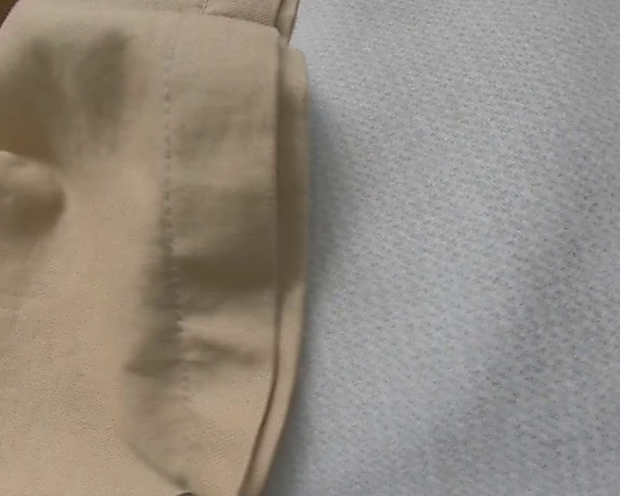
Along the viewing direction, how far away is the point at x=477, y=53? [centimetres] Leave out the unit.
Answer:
9
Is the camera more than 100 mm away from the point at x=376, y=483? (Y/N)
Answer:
N.
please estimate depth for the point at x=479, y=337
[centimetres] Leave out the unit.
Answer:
8
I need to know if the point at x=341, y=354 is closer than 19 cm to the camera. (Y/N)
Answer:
Y.
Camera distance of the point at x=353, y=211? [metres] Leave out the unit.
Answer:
0.09
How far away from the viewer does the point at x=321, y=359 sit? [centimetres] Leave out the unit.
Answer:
8
